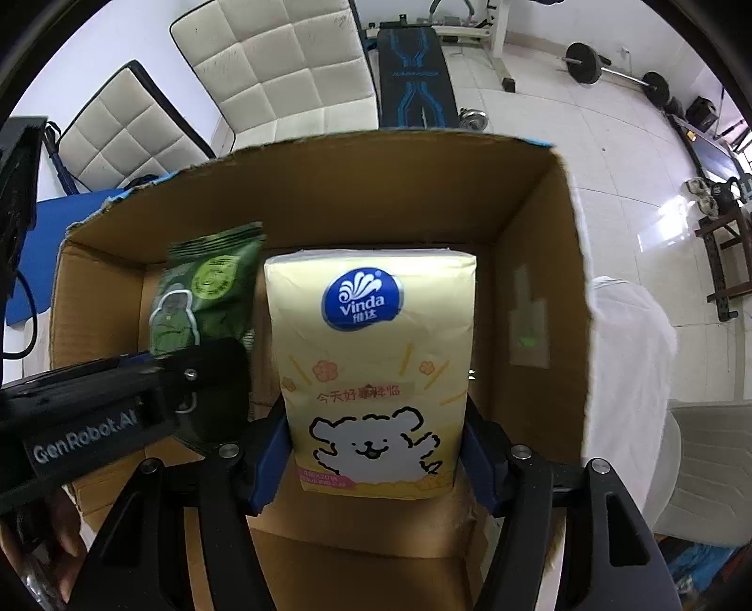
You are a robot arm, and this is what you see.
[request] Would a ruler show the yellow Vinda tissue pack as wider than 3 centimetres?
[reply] yep
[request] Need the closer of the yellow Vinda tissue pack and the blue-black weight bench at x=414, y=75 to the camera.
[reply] the yellow Vinda tissue pack
